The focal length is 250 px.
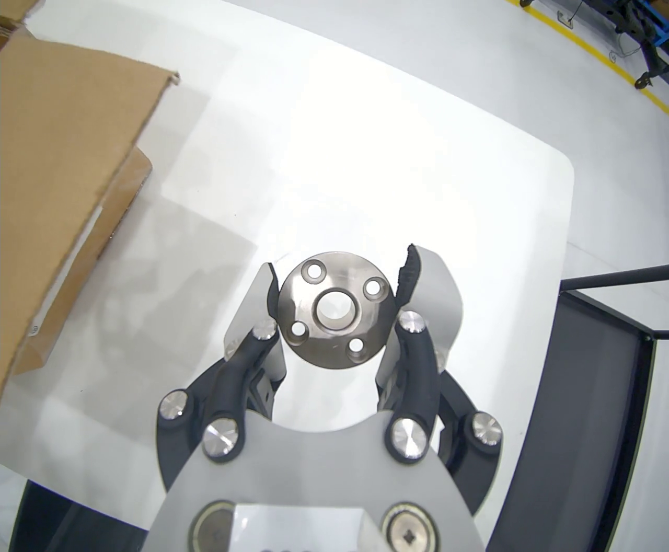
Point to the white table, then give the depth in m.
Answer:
[366, 156], 0.295 m

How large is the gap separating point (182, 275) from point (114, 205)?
92mm

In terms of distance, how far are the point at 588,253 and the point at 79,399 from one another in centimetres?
169.0

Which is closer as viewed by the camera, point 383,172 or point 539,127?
point 383,172

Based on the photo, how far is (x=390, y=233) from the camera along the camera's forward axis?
287mm

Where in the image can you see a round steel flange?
[335, 313]

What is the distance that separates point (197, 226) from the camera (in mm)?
264

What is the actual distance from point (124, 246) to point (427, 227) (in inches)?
13.05

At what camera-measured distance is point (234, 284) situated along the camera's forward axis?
261 mm

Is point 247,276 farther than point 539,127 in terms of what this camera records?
No

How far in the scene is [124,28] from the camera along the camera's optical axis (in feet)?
0.92

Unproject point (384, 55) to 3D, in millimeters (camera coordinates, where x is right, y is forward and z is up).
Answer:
(286, 1064, 953)

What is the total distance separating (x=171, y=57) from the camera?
283 millimetres

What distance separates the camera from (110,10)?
0.926 ft

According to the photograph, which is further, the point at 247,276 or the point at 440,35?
the point at 440,35

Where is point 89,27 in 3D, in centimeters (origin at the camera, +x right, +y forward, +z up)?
(-29.1, 27.6, 30.5)

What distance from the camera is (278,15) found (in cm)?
103.1

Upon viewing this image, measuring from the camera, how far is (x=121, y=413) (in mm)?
235

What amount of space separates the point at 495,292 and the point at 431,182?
0.15m
